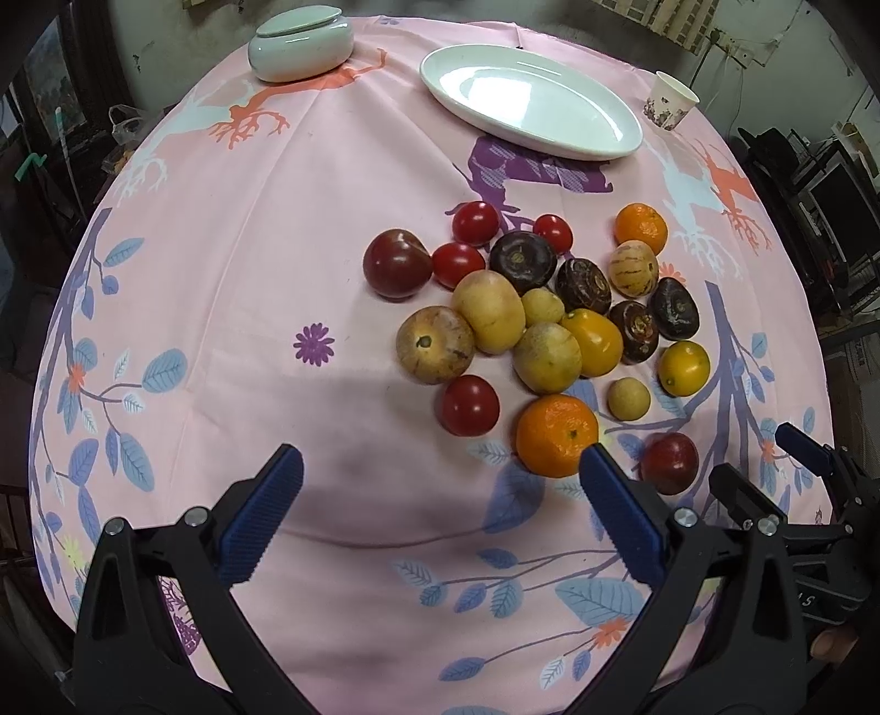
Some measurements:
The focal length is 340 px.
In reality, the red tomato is 3.2 centimetres wide.
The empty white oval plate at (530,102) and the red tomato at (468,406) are 35.1 centimetres apart.
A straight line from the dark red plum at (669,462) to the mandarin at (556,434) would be 8.4 centimetres long.
